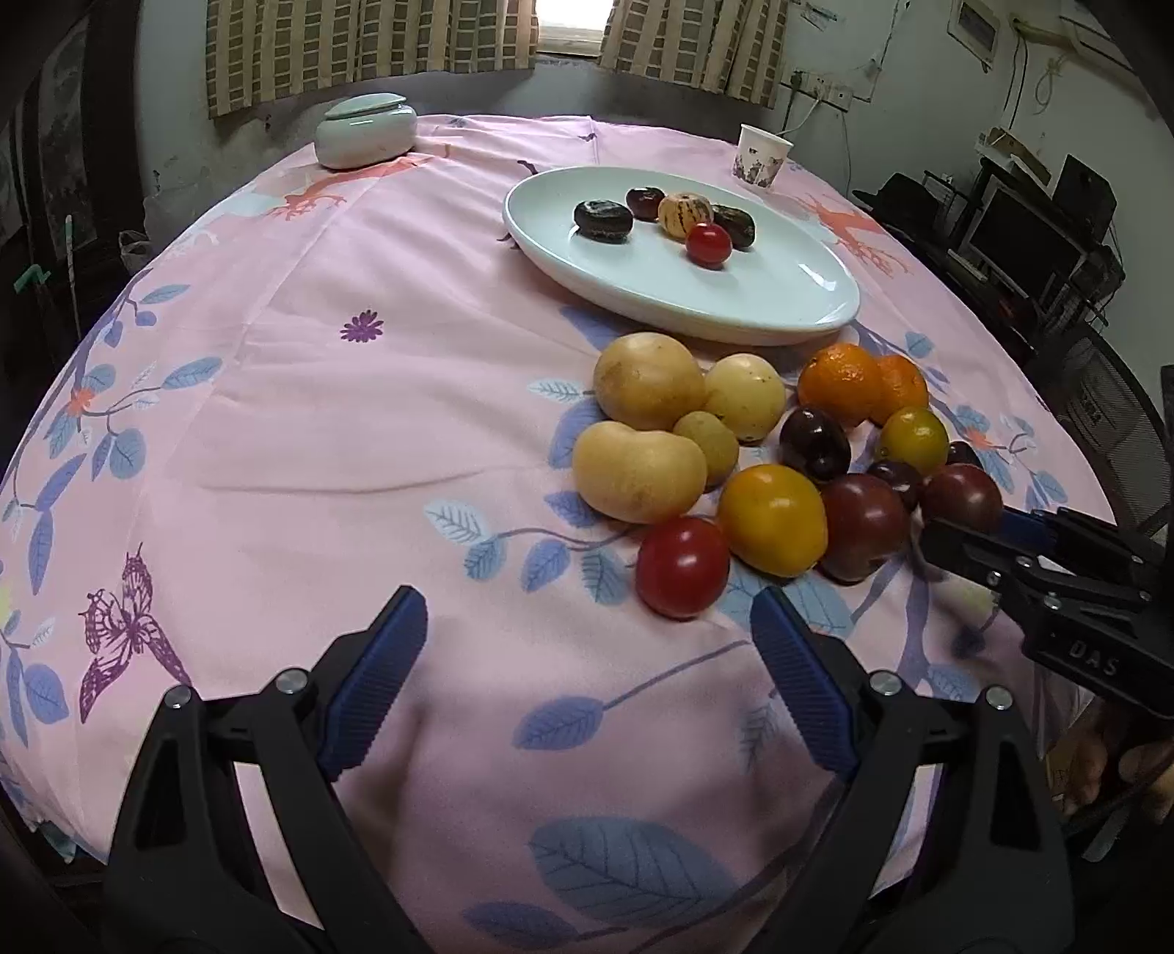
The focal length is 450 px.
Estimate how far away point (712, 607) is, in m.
0.140
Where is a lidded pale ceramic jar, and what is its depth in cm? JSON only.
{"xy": [365, 132], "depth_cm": 37.7}
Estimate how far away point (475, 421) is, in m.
0.179
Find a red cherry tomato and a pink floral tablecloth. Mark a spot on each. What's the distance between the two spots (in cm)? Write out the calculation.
Red cherry tomato: pixel (682, 564), depth: about 12.8 cm
Pink floral tablecloth: pixel (294, 411), depth: about 17.2 cm
Offset in the image plane: about 16.9 cm
Depth offset = 17.2 - 12.8 = 4.4 cm
Straight-line distance = sqrt(offset in the image plane^2 + depth offset^2) = sqrt(16.9^2 + 4.4^2) = 17.5 cm
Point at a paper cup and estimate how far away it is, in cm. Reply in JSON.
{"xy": [762, 154], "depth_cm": 43.4}
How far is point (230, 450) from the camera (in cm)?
15.3
